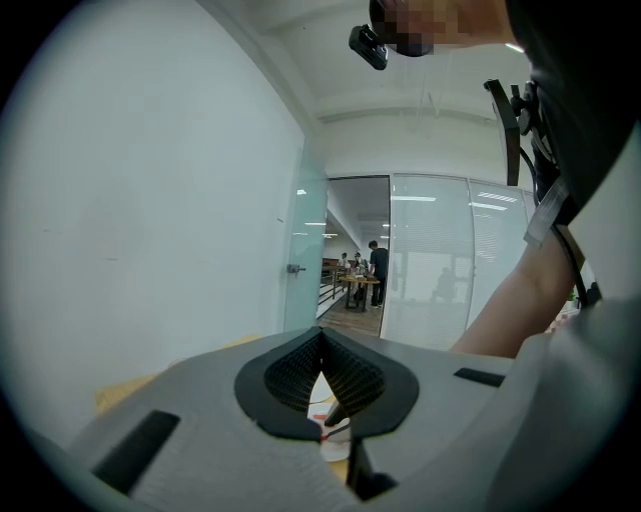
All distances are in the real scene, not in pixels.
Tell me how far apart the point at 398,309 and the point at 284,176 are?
76.13 inches

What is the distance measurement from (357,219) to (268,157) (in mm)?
2669

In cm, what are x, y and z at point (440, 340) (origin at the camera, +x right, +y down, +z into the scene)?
(154.2, 112.2, 149.7)

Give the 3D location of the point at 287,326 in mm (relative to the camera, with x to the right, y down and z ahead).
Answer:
(-318, 694, 1346)

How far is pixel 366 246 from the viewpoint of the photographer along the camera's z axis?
364.8cm

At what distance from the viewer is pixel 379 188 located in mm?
2467

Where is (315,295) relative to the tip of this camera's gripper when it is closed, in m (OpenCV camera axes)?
(-0.075, 0.485, 1.810)

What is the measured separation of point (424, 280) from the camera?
161.9 centimetres

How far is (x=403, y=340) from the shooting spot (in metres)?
1.65

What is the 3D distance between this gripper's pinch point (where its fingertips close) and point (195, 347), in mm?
913

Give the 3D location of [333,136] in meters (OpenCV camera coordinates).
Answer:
(0.194, -1.936, 2.099)

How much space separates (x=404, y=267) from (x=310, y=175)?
5.059ft

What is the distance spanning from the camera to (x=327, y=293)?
3797mm

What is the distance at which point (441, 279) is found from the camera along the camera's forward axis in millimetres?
1547

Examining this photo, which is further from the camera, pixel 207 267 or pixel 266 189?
pixel 266 189

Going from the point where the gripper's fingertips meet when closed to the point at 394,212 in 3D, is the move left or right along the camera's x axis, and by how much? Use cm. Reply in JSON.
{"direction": "right", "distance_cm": 92.1}

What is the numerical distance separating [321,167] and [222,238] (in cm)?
157.4

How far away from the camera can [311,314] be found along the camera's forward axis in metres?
1.84

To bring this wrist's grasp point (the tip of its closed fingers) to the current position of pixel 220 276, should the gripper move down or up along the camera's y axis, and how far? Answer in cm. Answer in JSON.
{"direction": "down", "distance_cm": 7.1}

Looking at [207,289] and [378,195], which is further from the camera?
[378,195]

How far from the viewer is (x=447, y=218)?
60.85 inches

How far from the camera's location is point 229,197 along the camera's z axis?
76.3cm

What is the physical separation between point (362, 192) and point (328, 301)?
2547 millimetres

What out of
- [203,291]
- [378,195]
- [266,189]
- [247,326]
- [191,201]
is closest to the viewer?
[191,201]

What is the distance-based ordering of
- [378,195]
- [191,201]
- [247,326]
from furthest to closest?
[378,195]
[247,326]
[191,201]

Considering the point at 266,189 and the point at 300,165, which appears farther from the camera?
the point at 300,165

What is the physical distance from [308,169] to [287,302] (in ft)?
4.56
